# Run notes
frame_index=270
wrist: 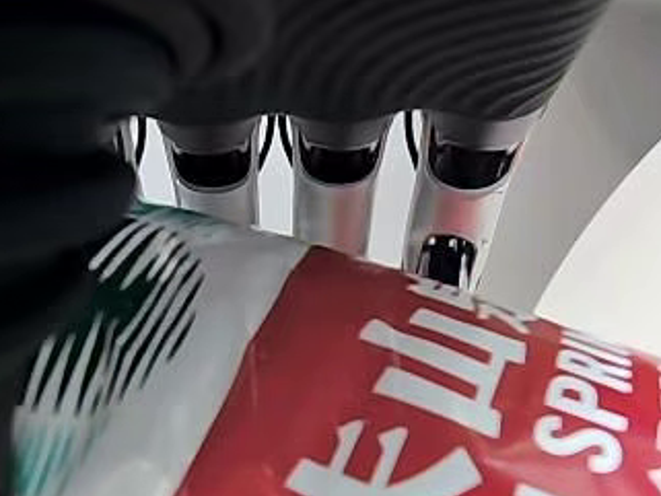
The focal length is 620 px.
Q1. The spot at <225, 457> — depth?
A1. 3.0 in.

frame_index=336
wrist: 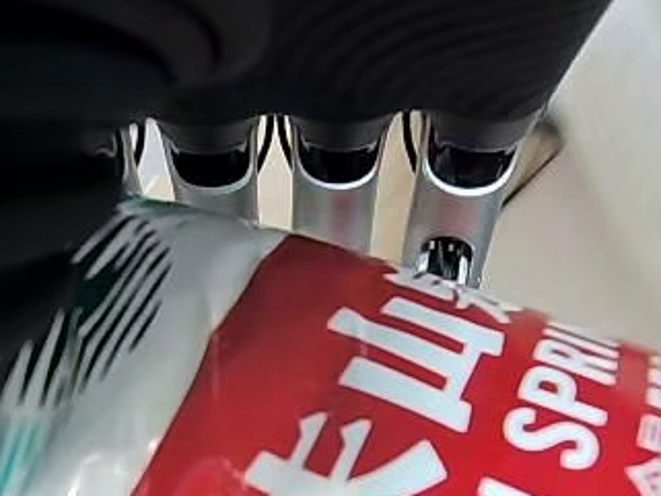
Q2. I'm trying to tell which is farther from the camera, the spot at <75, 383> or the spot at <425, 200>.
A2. The spot at <425, 200>.

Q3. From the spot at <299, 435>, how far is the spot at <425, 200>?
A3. 2.9 in.

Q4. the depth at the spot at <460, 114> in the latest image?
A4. 3.4 in.

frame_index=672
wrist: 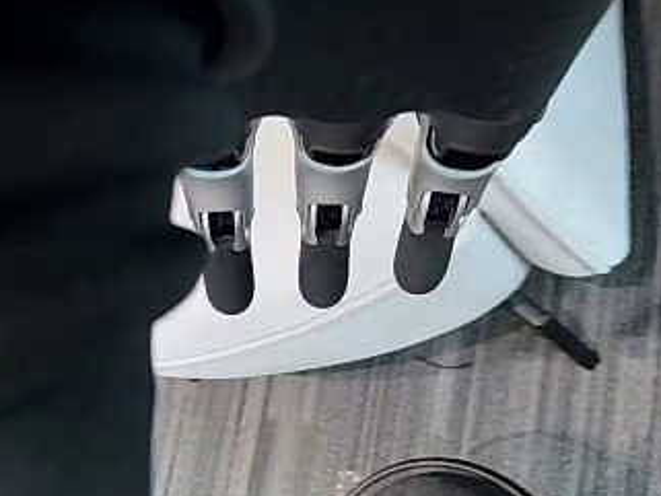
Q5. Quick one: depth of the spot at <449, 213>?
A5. 6.0 in.

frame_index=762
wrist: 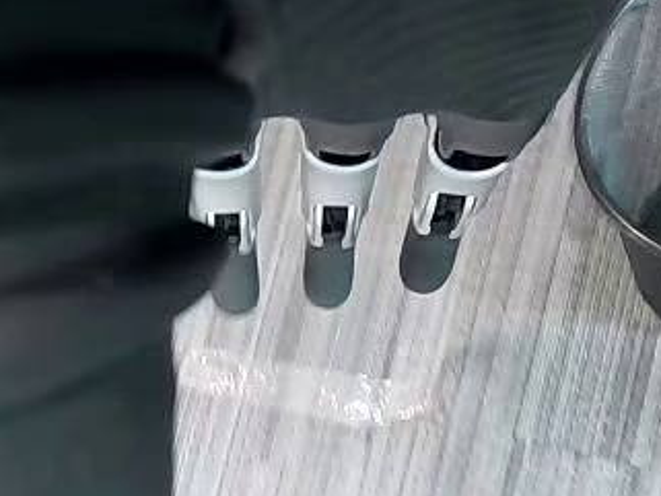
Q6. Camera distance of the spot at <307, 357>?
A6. 27.7 in.

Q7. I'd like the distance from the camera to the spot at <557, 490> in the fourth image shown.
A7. 21.9 in.

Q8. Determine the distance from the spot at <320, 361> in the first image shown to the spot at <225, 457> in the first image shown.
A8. 0.7 in.

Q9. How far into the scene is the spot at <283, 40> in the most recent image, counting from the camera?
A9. 2.8 in.

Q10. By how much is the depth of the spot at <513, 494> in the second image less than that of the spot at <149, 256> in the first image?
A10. 0.9 in.

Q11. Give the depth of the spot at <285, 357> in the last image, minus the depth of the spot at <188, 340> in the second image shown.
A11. 25.1 in.

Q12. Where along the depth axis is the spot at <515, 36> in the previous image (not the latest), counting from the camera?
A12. 2.9 in.

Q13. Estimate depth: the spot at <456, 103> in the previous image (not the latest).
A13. 3.3 in.

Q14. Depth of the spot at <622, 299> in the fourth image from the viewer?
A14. 22.9 in.

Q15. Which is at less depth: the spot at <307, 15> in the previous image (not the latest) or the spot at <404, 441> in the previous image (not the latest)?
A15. The spot at <307, 15> in the previous image (not the latest).

